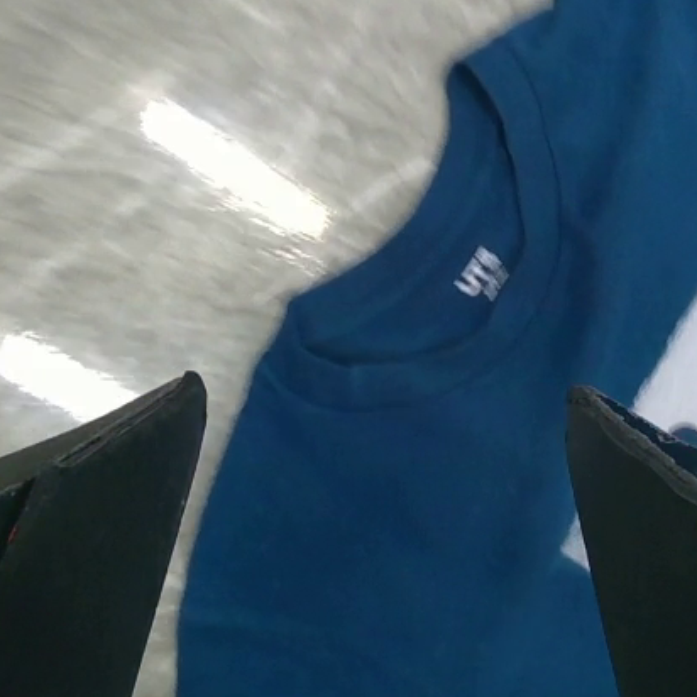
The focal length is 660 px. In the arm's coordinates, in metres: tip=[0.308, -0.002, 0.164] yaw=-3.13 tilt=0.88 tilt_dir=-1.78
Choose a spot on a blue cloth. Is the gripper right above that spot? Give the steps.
Blue cloth: at (684, 212)
Spot straight below the gripper: (313, 347)
Offset right in the picture ≈ 0.183 m
Offset up in the picture ≈ 0.067 m
Picture right, in the arm's axes = (cos(yaw), sin(yaw)) = (cos(-3.13), sin(-3.13)) = (-1.000, -0.012)
Picture up, in the arm's axes = (-sin(yaw), cos(yaw)) = (0.012, -1.000)
Move = offset right × picture right + offset up × picture up = 0.183 × (-1.000, -0.012) + 0.067 × (0.012, -1.000) = (-0.182, -0.069) m
Target = tip + move = (0.308, -0.002) + (-0.182, -0.069) = (0.126, -0.071) m
Distance to move = √((-0.182)² + (-0.069)²) = 0.195 m
Lined up (within 0.02 m)? 0.195 ≥ 0.02, so no
